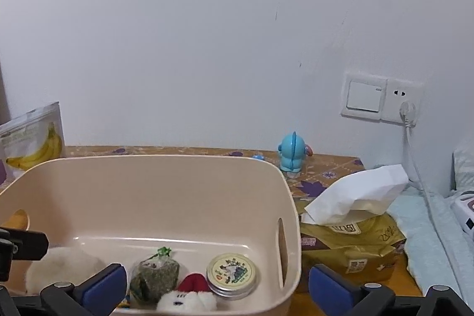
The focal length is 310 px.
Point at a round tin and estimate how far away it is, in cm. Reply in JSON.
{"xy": [230, 272], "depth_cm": 32.3}
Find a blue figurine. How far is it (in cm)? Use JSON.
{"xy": [293, 150], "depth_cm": 52.3}
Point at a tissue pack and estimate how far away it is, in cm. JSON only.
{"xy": [365, 251], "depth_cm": 29.5}
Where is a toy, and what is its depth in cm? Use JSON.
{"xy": [193, 297], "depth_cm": 26.5}
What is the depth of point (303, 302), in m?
0.312
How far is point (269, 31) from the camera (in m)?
0.506
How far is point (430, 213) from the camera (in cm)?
40.0
